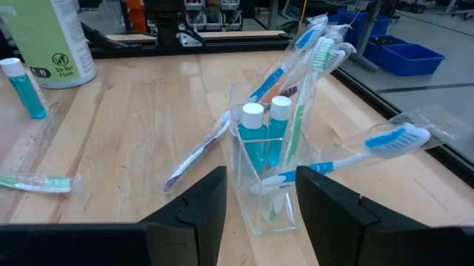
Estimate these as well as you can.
> the spot where the blue-bristled toothbrush at pixel [306, 41] is: what camera-relative move (left/right, up/down, forward/back) gets the white cap at pixel [252, 115] there?
right 54 millimetres, up 74 millimetres, back 1 millimetre
> Is the measured width of the white cap at pixel [252, 115] above 50 millimetres? Reply YES or NO.
NO
